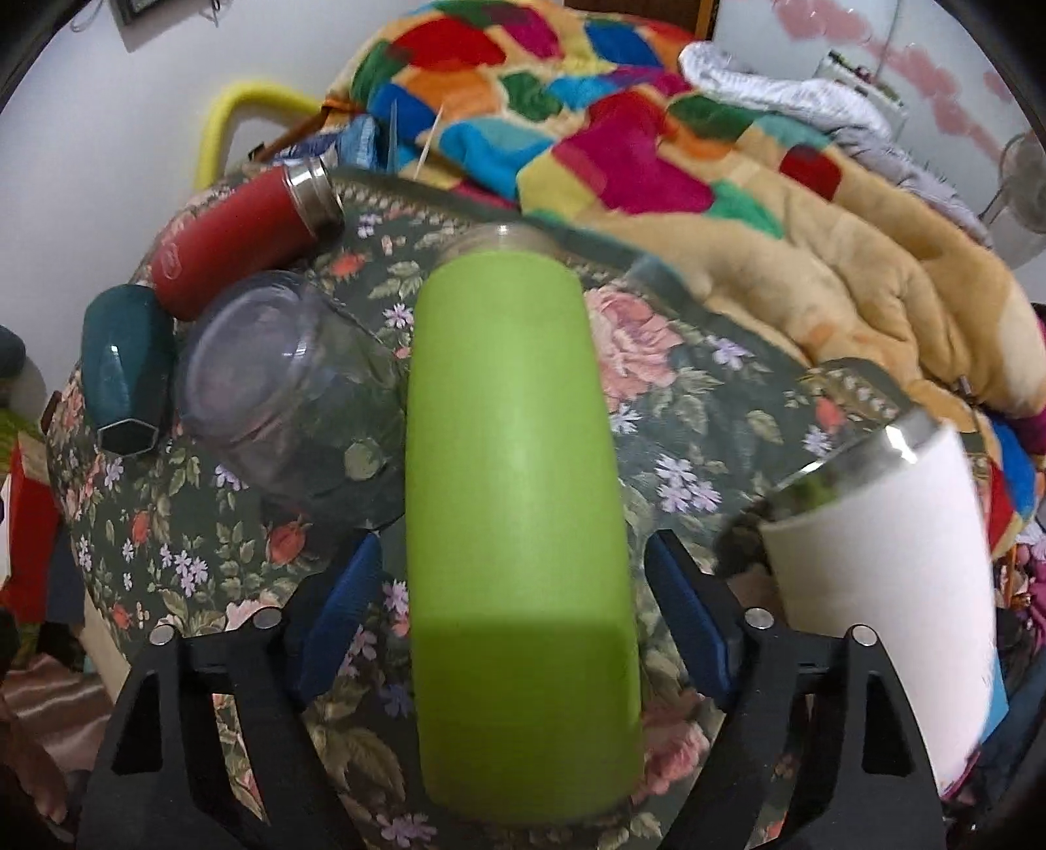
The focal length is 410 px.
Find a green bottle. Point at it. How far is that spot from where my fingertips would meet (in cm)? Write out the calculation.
Where the fingertips would meet: at (513, 544), depth ≈ 12.9 cm
Green bottle: at (517, 510), depth ≈ 9.1 cm
Forward = object depth - fingertip depth = 9.1 - 12.9 = -3.8 cm
Right of the fingertips ≈ 0.1 cm
Down from the fingertips ≈ -1.9 cm
Straight-line distance = √(forward² + right² + down²) = √((-3.8)² + 0.1² + (-1.9)²) = 4.2 cm
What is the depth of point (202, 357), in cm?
9.0
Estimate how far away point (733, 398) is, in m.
0.158
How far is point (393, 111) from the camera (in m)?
0.369
